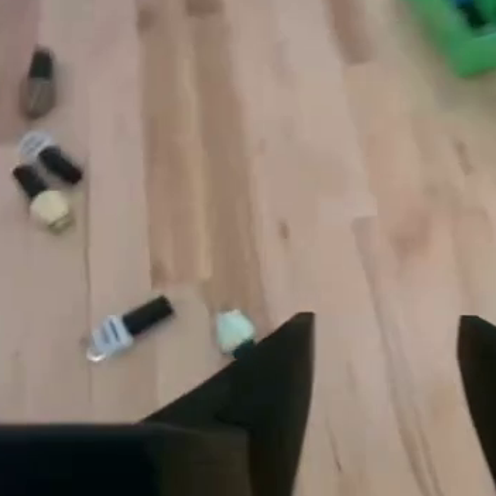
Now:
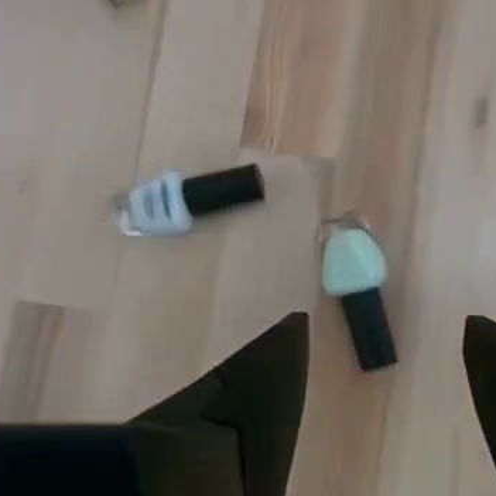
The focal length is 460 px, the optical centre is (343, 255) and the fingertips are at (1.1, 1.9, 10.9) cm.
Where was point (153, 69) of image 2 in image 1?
[87, 259]
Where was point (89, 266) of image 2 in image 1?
[71, 389]
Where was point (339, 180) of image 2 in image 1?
[215, 287]
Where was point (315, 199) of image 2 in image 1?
[204, 303]
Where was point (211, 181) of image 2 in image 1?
[139, 312]
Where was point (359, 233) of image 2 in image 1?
[233, 312]
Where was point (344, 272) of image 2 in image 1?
[230, 337]
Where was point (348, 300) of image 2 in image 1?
[236, 351]
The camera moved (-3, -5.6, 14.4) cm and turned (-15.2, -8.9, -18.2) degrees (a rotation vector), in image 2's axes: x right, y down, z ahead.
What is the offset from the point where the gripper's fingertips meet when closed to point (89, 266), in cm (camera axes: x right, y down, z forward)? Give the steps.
In image 1: (71, 389)
Lens distortion: small
Corrected for the turn = (71, 389) rotated by (15.2, 8.9, 18.2) degrees = (156, 188)
Shift in y = 188 - 266 = -78 px
Pixels from centre = 188 - 255 = -67 px
Depth = (focal length * move down - pixels from centre * move ahead) / shift = (460 * (-5.6) - (-67) * 14.4) / (-78) = (-2576 - (-964.8)) / (-78) = -1611.2 / (-78) = 20.7 cm
Right of the camera = (x - centre x) * depth / focal length = (89 - 343) * 20.7 / 460 = -11.4 cm
Down from the camera = (y - centre y) * depth / focal length = (266 - 255) * 20.7 / 460 = 0.5 cm
From the fingertips = (right, down, depth) - fingertips = (-11.4, 0.5, 20.7) - (1.1, 1.9, 10.9) = (-12.5, -1.4, 9.8) cm
Between the fingers? no
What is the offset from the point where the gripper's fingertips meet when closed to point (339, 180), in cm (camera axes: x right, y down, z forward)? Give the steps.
In image 1: (215, 287)
Lens distortion: small
Corrected for the turn = (215, 287) rotated by (15.2, 8.9, 18.2) degrees = (302, 136)
Shift in y = 136 - 180 = -44 px
Pixels from centre = 136 - 255 = -119 px
Depth = (focal length * move down - pixels from centre * move ahead) / shift = (460 * (-5.6) - (-119) * 14.4) / (-44) = (-2576 - (-1713.6)) / (-44) = -862.4 / (-44) = 19.6 cm
Right of the camera = (x - centre x) * depth / focal length = (339 - 343) * 19.6 / 460 = -0.2 cm
Down from the camera = (y - centre y) * depth / focal length = (180 - 255) * 19.6 / 460 = -3.2 cm
From the fingertips = (right, down, depth) - fingertips = (-0.2, -3.2, 19.6) - (1.1, 1.9, 10.9) = (-1.3, -5.1, 8.7) cm
Between the fingers? no
